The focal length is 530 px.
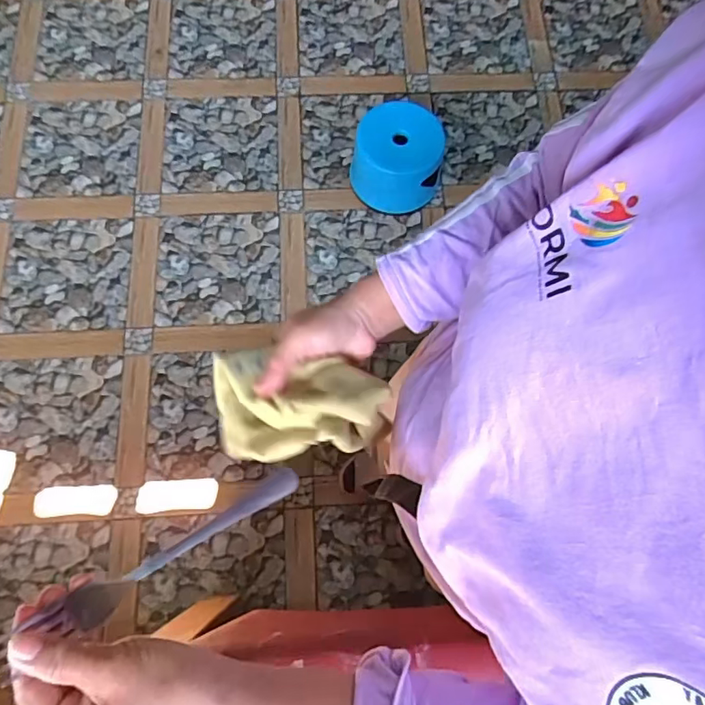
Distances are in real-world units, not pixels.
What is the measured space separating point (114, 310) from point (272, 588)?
0.804 metres

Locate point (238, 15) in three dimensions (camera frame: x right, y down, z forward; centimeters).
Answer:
(-37.7, -111.8, 175.5)

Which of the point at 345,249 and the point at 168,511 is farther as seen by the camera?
the point at 345,249

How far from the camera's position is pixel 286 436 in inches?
15.10

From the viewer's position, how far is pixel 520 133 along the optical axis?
170.6 centimetres

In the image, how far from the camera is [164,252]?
1.451 m

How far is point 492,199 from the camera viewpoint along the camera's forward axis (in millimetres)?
420

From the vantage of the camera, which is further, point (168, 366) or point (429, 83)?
point (429, 83)

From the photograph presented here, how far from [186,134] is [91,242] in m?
0.428

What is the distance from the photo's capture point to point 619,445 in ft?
0.775

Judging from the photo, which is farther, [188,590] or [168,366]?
[168,366]

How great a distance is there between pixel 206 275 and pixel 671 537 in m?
1.360

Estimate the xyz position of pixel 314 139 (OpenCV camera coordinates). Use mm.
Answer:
(-115, -650, 1613)

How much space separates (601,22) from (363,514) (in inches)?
77.29

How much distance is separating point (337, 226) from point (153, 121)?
2.129 ft

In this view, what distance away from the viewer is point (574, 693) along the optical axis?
0.234 m

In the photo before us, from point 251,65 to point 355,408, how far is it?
1.644m

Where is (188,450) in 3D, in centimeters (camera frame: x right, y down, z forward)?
(-39.9, 23.9, 129.2)

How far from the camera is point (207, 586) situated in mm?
1196

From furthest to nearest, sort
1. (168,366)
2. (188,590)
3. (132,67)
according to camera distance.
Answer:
(132,67)
(168,366)
(188,590)

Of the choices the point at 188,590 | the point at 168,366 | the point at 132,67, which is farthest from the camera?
the point at 132,67

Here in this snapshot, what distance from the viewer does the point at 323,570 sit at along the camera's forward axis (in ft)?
4.035

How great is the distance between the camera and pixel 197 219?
1.490 meters
